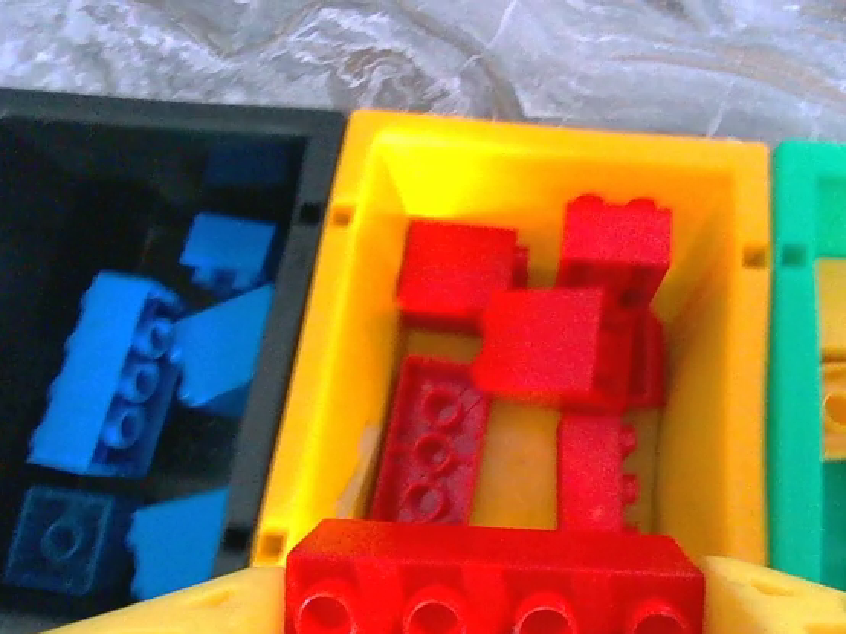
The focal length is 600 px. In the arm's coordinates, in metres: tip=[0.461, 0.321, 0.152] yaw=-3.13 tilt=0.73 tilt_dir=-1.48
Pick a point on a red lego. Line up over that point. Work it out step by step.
Red lego: pixel (432, 627)
Where the gripper would land: (491, 593)
Offset right in the image ≈ -0.007 m
Offset up in the image ≈ -0.004 m
Image right, in the arm's axes = (cos(yaw), sin(yaw)) = (cos(-3.13), sin(-3.13)) = (-1.000, -0.012)
Image up, in the arm's axes = (-sin(yaw), cos(yaw)) = (0.012, -1.000)
Move = offset right × image right + offset up × image up = -0.007 × (-1.000, -0.012) + (-0.004) × (0.012, -1.000) = (0.007, 0.004) m
Goal = tip + move = (0.461, 0.321) + (0.007, 0.004) = (0.468, 0.325) m
Distance to move = √(0.007² + 0.004²) = 0.008 m
Lined up before the move (within 0.02 m)? 0.008 < 0.02, so yes
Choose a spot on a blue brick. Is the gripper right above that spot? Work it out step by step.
Blue brick: pixel (110, 393)
Where the gripper would land: (491, 593)
Offset right in the image ≈ -0.126 m
Offset up in the image ≈ 0.054 m
Image right, in the arm's axes = (cos(yaw), sin(yaw)) = (cos(-3.13), sin(-3.13)) = (-1.000, -0.012)
Image up, in the arm's axes = (-sin(yaw), cos(yaw)) = (0.012, -1.000)
Move = offset right × image right + offset up × image up = -0.126 × (-1.000, -0.012) + 0.054 × (0.012, -1.000) = (0.127, -0.052) m
Goal = tip + move = (0.461, 0.321) + (0.127, -0.052) = (0.588, 0.269) m
Distance to move = √(0.127² + (-0.052)²) = 0.137 m
Lined up (within 0.02 m)? 0.137 ≥ 0.02, so no
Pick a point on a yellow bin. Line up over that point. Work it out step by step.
Yellow bin: pixel (410, 167)
Where the gripper would land: (491, 593)
Offset right in the image ≈ -0.027 m
Offset up in the image ≈ 0.117 m
Image right, in the arm's axes = (cos(yaw), sin(yaw)) = (cos(-3.13), sin(-3.13)) = (-1.000, -0.012)
Image up, in the arm's axes = (-sin(yaw), cos(yaw)) = (0.012, -1.000)
Move = offset right × image right + offset up × image up = -0.027 × (-1.000, -0.012) + 0.117 × (0.012, -1.000) = (0.028, -0.117) m
Goal = tip + move = (0.461, 0.321) + (0.028, -0.117) = (0.489, 0.204) m
Distance to move = √(0.028² + (-0.117)²) = 0.120 m
Lined up before the move (within 0.02 m)? 0.120 ≥ 0.02, so no
